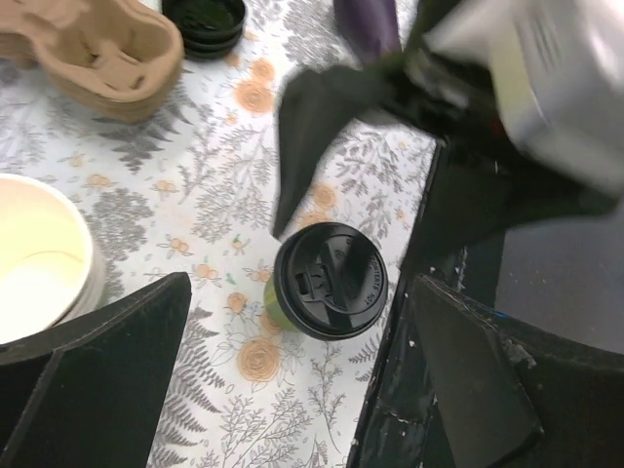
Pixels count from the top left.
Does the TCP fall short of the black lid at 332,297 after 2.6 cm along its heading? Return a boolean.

True

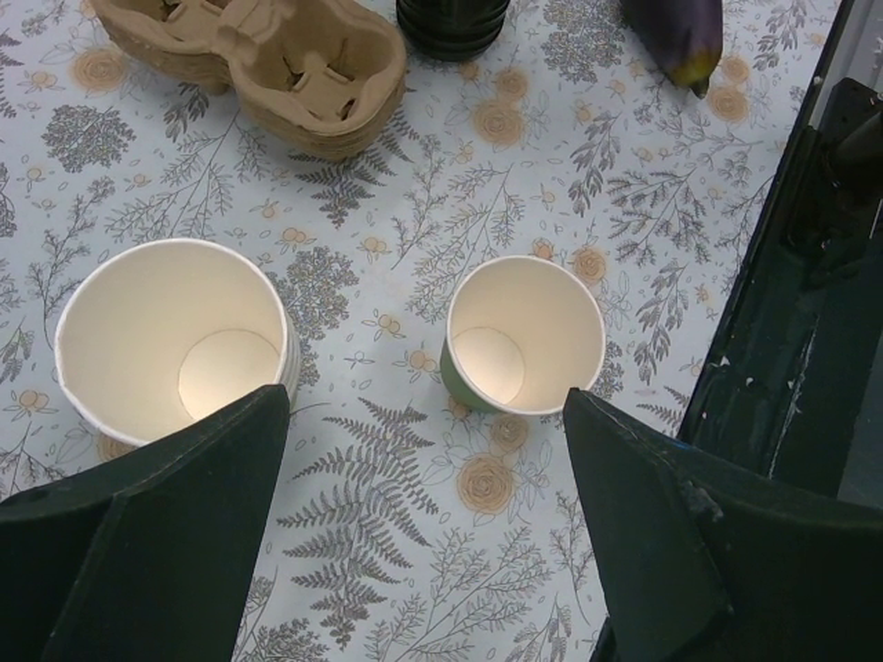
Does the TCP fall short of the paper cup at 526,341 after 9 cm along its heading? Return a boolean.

True

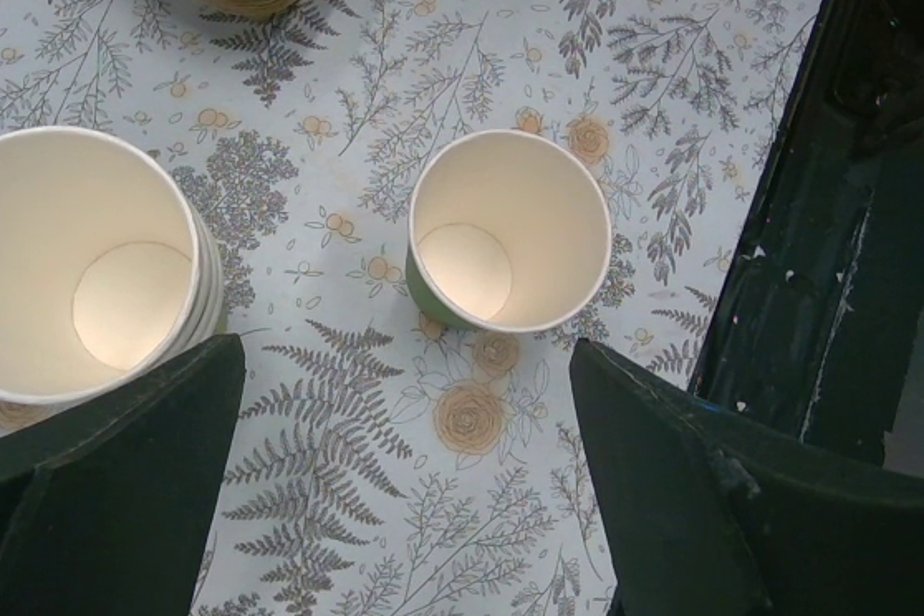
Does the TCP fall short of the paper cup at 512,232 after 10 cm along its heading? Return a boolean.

True

